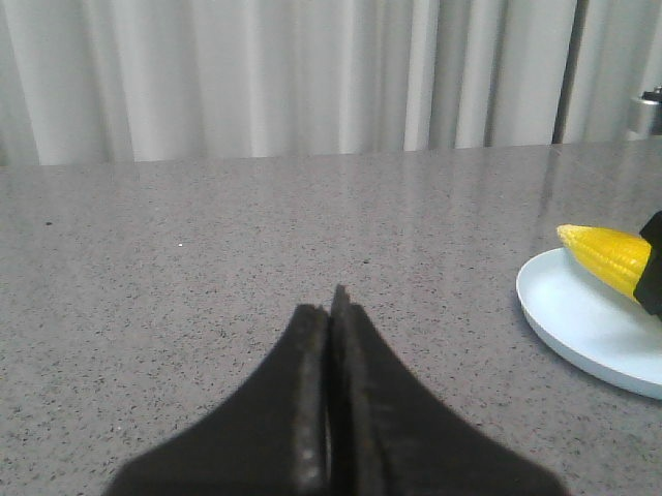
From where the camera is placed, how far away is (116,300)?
1.409 ft

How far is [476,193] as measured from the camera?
635mm

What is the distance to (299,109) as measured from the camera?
778mm

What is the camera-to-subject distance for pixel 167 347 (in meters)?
0.372

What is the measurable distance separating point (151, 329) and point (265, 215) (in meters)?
0.221

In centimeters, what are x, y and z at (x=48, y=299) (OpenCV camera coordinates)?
(-24.0, 6.3, 43.2)

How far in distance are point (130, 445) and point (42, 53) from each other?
0.594m

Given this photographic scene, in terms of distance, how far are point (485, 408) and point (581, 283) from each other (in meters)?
0.180

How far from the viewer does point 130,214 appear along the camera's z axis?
58.9 centimetres

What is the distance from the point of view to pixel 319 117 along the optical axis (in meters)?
0.782

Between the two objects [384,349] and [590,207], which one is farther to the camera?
[590,207]

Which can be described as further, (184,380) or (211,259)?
(211,259)

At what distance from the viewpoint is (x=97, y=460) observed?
11.27 inches

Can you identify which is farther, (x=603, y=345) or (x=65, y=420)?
(x=603, y=345)

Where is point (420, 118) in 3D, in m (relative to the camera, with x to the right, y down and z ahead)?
(0.137, -0.165, 0.784)

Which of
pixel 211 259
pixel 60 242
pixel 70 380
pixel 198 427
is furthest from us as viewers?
pixel 60 242

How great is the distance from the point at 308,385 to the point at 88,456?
0.267m

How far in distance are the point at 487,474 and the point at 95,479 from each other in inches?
11.06

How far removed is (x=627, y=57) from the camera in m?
0.798

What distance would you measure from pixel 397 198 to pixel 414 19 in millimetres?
284

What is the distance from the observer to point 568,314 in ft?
1.306

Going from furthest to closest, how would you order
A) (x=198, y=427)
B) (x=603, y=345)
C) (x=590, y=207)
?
(x=590, y=207) > (x=603, y=345) > (x=198, y=427)

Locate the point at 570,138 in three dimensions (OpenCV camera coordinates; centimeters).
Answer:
(39.0, -14.1, 83.6)
